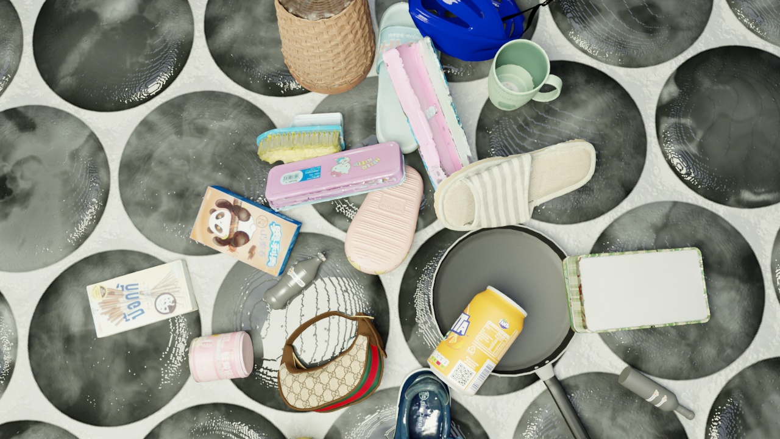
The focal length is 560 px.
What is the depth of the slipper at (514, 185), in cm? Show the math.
Edge pixels: (434, 206), (595, 170)
Actual size across the line of sight ≈ 24.2 cm
Size in pixels = √((595 − 434)² + (206 − 170)²) = 165 px
Distance from the camera = focal length × actual size / size in pixels = 560 × 24.2 / 165 = 82.1 cm
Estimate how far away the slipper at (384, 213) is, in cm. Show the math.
Edge pixels: (417, 170), (360, 271)
Actual size across the line of sight ≈ 17.4 cm
Size in pixels = √((417 − 360)² + (271 − 170)²) = 116 px
Distance from the camera = focal length × actual size / size in pixels = 560 × 17.4 / 116 = 84.0 cm
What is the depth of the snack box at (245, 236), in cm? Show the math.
Edge pixels: (199, 209), (291, 250)
Actual size across the line of sight ≈ 15.5 cm
Size in pixels = √((291 − 199)² + (250 − 209)²) = 101 px
Distance from the camera = focal length × actual size / size in pixels = 560 × 15.5 / 101 = 85.9 cm
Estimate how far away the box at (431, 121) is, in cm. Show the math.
Edge pixels: (403, 43), (453, 173)
Actual size across the line of sight ≈ 20.1 cm
Size in pixels = √((453 − 403)² + (173 − 43)²) = 139 px
Distance from the camera = focal length × actual size / size in pixels = 560 × 20.1 / 139 = 81.0 cm
